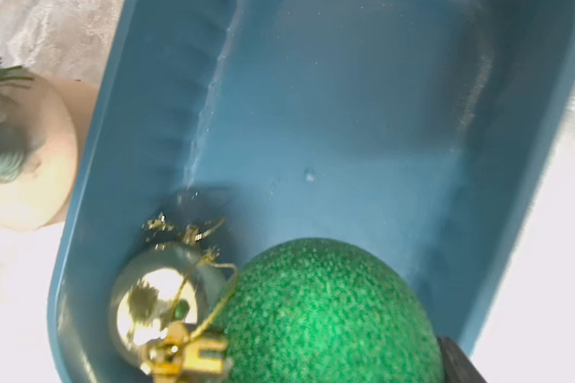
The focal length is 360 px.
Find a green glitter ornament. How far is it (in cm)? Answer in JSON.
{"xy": [335, 380], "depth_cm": 6.3}
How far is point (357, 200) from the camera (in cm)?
19.7
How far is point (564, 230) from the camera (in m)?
0.18
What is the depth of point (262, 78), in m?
0.20
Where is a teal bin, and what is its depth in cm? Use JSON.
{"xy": [352, 40], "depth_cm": 19.5}
